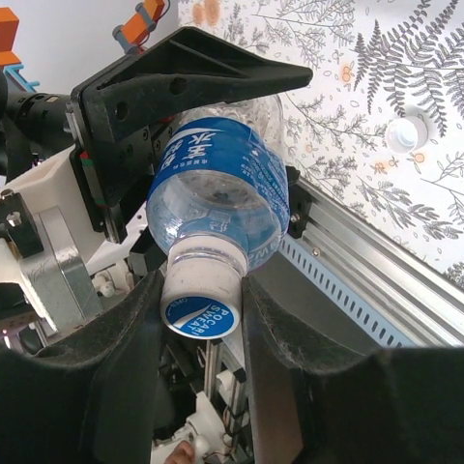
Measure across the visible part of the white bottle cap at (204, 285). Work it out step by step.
Actual span ≈ 3.7 cm
Edges: (197, 337), (211, 236)
Span in the image = √((211 − 197)² + (337 − 236)²) = 102 px
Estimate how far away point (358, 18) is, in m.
0.335
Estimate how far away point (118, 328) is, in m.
0.088
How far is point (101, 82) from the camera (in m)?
0.159
